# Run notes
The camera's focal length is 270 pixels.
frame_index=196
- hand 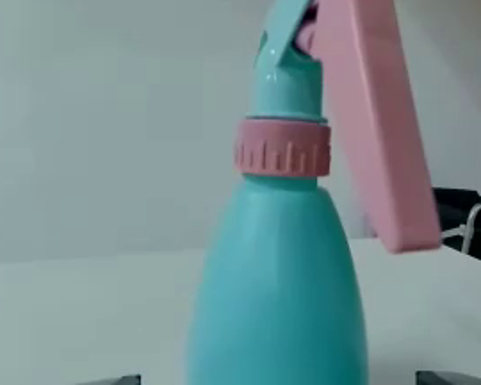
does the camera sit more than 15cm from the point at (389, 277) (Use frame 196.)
Yes.
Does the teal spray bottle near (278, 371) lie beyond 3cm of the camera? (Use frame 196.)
Yes.
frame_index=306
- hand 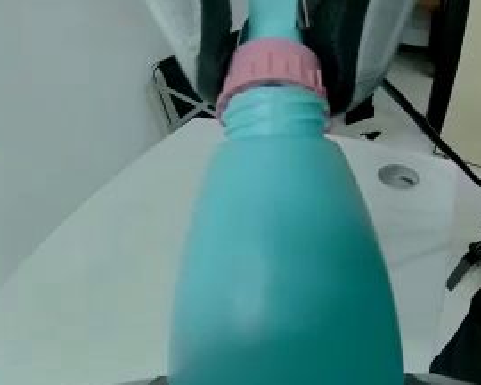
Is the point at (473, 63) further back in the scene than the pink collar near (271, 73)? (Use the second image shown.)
Yes.
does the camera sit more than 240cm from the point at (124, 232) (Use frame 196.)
No.
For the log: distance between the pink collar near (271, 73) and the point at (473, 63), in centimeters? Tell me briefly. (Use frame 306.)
Around 186.4cm, point to point.
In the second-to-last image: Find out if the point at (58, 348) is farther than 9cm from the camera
Yes.
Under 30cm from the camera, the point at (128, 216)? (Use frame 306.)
No.
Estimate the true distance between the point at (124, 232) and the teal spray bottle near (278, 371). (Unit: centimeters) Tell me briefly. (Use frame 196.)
Somewhere around 114.2cm.
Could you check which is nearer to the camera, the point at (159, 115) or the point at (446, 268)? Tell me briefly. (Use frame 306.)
It's the point at (446, 268).
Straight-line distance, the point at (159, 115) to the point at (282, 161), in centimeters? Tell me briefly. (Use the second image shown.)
They're about 147.1cm apart.
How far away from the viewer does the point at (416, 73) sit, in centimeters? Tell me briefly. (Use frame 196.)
Somewhere near 118.3cm.
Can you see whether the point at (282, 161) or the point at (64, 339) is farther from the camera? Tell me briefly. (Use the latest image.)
It's the point at (64, 339).
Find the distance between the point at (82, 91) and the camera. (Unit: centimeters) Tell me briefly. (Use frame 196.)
The depth is 98.6cm.
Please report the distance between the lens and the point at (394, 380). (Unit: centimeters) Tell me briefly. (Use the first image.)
Looks like 13.0cm.
